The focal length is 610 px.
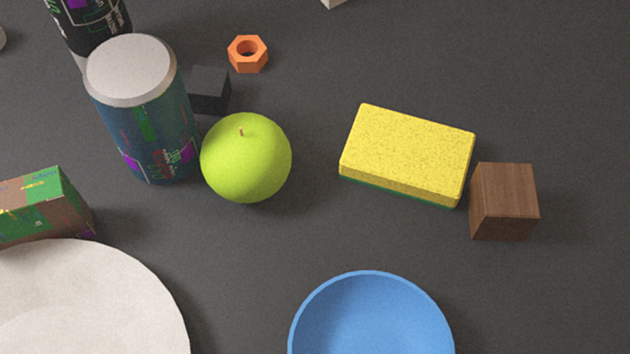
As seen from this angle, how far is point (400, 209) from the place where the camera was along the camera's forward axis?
50.8cm

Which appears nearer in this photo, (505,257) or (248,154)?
(248,154)

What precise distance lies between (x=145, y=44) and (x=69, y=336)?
0.732ft

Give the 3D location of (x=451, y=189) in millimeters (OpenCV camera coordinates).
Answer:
(110, 10, 487)

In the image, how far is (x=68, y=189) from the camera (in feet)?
1.487

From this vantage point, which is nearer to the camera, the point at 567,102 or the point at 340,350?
the point at 340,350

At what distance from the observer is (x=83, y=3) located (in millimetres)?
479

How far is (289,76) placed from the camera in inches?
22.65

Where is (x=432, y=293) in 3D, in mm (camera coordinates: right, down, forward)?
(91, 91, 473)

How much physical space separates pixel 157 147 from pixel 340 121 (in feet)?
0.555

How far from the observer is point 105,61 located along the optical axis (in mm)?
428

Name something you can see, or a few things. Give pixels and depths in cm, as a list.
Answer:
- cube (209, 90): 52.8 cm
- can (145, 107): 42.0 cm
- block (503, 201): 45.7 cm
- sponge (407, 156): 50.2 cm

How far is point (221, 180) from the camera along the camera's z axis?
46.5 cm

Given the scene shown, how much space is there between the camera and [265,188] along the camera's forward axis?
1.547 ft

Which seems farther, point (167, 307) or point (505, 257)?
point (505, 257)

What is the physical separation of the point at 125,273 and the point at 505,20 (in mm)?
433

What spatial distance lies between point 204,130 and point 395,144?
17.2 cm

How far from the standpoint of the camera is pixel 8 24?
1.990 feet
